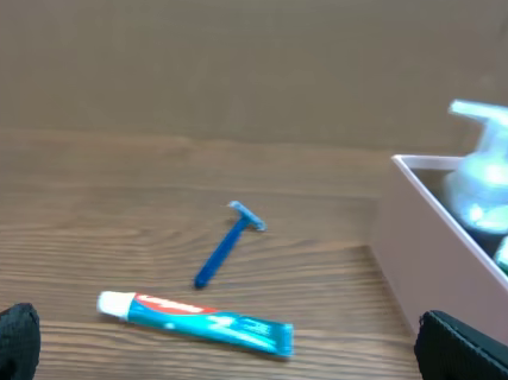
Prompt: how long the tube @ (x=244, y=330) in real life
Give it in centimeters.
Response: ~14.6cm.

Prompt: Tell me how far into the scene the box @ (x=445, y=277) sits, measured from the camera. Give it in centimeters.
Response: ~26.1cm.

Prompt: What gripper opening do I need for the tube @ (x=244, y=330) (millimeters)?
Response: ~20mm.

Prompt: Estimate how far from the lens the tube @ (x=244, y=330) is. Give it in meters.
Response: ~0.278m.

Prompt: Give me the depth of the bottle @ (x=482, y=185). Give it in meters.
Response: ~0.270m.

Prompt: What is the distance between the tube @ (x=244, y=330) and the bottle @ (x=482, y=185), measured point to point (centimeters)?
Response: ~19.8cm.

